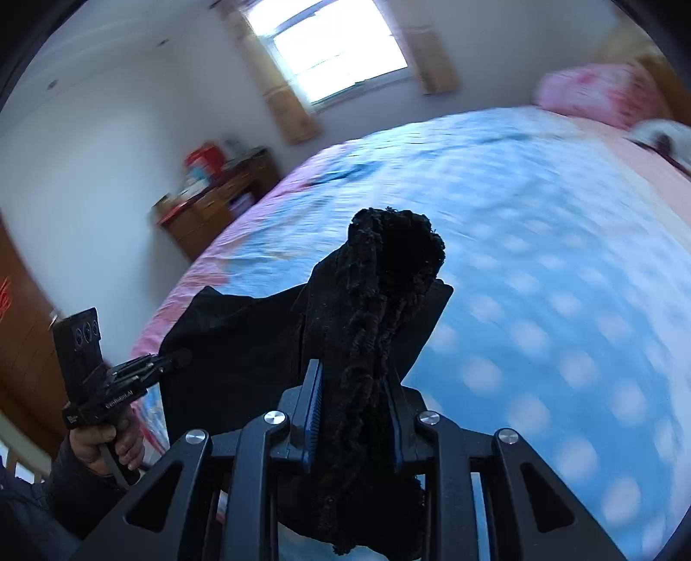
Of the point at (216, 231) and the point at (335, 246), the camera is farther from the point at (216, 231).
Measured in 3D, the distance from the point at (216, 231) to the point at (422, 77) is 1.9m.
A string stretched from the point at (528, 414) to the point at (406, 114) would measure 2.2m.
The segment joining the point at (335, 246) and the point at (226, 133) has a length of 2.7m.
